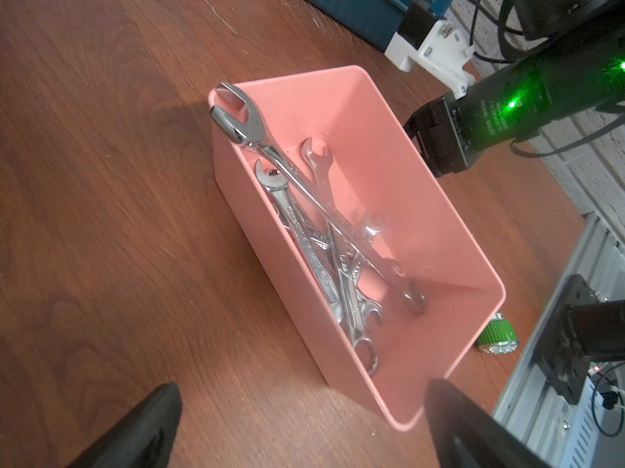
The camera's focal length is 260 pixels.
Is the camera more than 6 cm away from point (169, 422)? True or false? True
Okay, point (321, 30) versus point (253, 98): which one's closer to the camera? Point (253, 98)
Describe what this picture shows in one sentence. An open pink box holding several shiny metal wrenches sits on a brown wood-grain surface, with black robot parts with green lights nearby and two dark gripper fingers at the bottom edge.
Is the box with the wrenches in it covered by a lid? No, the box is open at the top.
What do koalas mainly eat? Koalas mainly eat eucalyptus leaves.
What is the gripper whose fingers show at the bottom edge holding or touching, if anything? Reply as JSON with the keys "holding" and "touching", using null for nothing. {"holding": null, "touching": null}
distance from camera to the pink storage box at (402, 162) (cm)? ~24.8 cm
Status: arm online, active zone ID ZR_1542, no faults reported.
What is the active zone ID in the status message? The active zone ID is ZR_1542.
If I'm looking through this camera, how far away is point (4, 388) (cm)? ~14.7 cm
